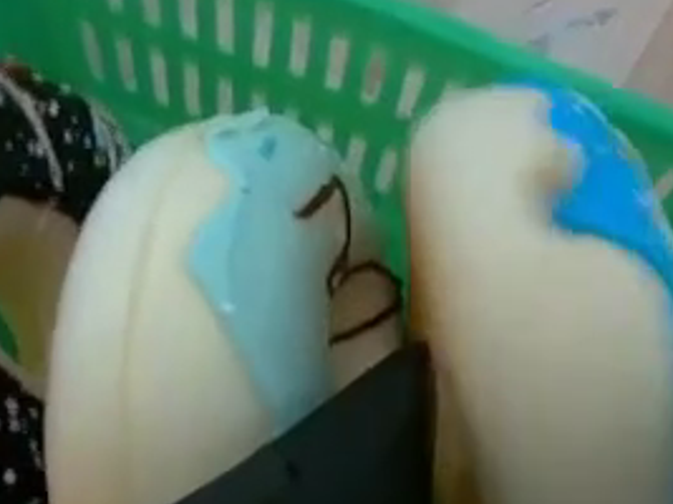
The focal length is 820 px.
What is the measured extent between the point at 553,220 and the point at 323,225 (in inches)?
1.18

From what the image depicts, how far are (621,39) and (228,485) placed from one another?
17.3 centimetres

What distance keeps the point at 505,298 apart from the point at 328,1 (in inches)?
2.61

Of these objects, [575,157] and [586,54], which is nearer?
[575,157]

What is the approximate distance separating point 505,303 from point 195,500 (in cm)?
3.9

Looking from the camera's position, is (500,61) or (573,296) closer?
(573,296)

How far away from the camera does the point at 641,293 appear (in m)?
0.088

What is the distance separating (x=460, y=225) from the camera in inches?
3.80

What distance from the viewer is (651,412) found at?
8.7cm

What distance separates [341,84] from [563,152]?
0.059 metres

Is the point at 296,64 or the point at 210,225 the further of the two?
the point at 296,64

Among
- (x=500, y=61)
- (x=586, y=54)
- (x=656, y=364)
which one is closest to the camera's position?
(x=656, y=364)

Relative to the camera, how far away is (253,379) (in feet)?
0.296

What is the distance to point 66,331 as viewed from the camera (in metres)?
0.095

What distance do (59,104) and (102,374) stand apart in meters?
0.047

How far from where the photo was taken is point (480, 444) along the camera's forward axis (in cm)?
9.2

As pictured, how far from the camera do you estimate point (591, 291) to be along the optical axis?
88mm

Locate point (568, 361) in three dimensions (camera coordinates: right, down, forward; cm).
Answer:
(2.6, 1.2, 8.7)

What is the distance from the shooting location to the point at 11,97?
4.49 inches

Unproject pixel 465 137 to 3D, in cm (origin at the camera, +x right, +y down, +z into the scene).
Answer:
(1.7, -1.5, 10.2)

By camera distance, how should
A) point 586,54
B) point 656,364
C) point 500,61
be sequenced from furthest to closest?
point 586,54, point 500,61, point 656,364

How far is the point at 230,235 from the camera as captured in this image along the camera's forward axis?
0.309ft

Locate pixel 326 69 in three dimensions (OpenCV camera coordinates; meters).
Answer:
(-0.001, -0.032, 0.145)
